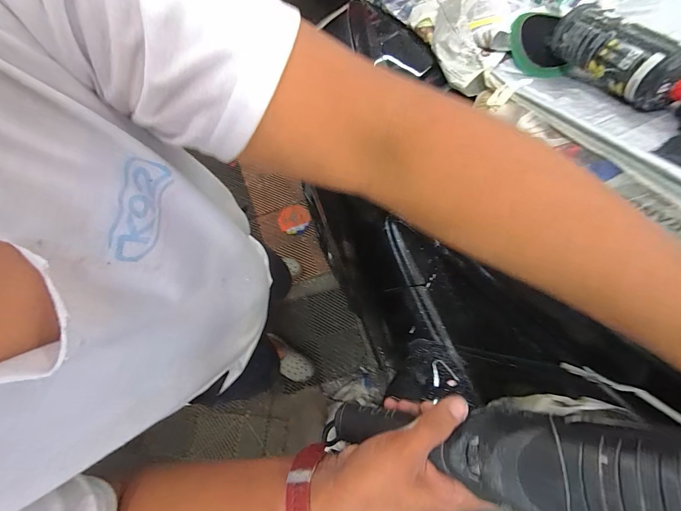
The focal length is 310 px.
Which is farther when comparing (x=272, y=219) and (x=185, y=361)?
(x=272, y=219)

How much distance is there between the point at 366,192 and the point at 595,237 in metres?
0.133

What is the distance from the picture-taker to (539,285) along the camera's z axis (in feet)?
0.657

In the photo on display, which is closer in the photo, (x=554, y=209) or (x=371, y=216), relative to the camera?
(x=554, y=209)

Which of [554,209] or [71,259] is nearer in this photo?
[554,209]

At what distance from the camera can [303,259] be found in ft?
5.096

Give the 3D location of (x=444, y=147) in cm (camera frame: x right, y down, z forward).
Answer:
(5.8, -6.0, 17.1)

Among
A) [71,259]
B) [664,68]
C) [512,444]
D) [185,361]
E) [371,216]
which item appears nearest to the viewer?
[71,259]

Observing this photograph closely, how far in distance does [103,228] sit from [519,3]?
3.170ft

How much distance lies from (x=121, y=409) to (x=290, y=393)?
4.064 ft

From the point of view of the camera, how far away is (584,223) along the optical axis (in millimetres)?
159

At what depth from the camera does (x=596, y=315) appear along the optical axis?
0.190 metres

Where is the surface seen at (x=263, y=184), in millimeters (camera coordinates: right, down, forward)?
(-405, -375, 1616)

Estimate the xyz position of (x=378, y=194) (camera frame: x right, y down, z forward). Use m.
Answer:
(0.027, -0.043, 0.216)

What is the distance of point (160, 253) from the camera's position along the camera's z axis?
252 mm

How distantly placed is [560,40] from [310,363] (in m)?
1.352

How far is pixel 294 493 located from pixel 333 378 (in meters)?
1.205

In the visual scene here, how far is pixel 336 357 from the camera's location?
144.0 cm

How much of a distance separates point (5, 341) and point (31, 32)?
0.160 metres

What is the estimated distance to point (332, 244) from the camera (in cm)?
105.9

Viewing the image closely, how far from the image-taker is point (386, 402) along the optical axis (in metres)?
0.315

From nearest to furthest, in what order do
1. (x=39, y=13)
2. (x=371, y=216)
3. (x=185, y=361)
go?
1. (x=39, y=13)
2. (x=185, y=361)
3. (x=371, y=216)

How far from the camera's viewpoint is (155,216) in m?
0.233
